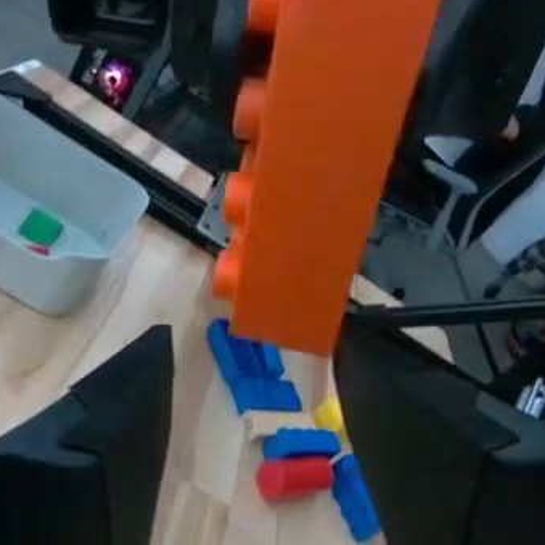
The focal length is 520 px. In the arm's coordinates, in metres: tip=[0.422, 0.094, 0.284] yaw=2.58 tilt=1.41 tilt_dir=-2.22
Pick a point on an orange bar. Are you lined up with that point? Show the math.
Orange bar: at (328, 143)
Going straight down, the gripper lands at: (252, 351)
Offset right in the picture: about -0.015 m (measured in the arm's xy plane; from this camera angle, the point appears right of the landing spot)
Offset up in the picture: about -0.003 m
Picture right, in the arm's axes = (cos(yaw), sin(yaw)) = (cos(2.58), sin(2.58)) = (-0.846, 0.533)
Picture up, in the arm's axes = (-sin(yaw), cos(yaw)) = (-0.533, -0.846)
Move = offset right * picture right + offset up * picture up = -0.015 * (-0.846, 0.533) + (-0.003) * (-0.533, -0.846) = (0.014, -0.005) m
New position = tip + move = (0.422, 0.094) + (0.014, -0.005) = (0.436, 0.089) m
Distance to move = sqrt(0.014^2 + (-0.005)^2) = 0.015 m
Lined up (within 0.02 m)? 0.015 < 0.02, so yes
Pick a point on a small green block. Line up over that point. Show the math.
Small green block: at (40, 225)
Going straight down, the gripper lands at: (252, 351)
Offset right in the picture: about -0.075 m
Offset up in the picture: about 0.351 m
Picture right, in the arm's axes = (cos(yaw), sin(yaw)) = (cos(2.58), sin(2.58)) = (-0.846, 0.533)
Picture up, in the arm's axes = (-sin(yaw), cos(yaw)) = (-0.533, -0.846)
Move = offset right * picture right + offset up * picture up = -0.075 * (-0.846, 0.533) + 0.351 * (-0.533, -0.846) = (-0.124, -0.337) m
New position = tip + move = (0.422, 0.094) + (-0.124, -0.337) = (0.298, -0.243) m
Distance to move = sqrt((-0.124)^2 + (-0.337)^2) = 0.359 m
Lined up before the move (within 0.02 m)? 0.359 >= 0.02, so no
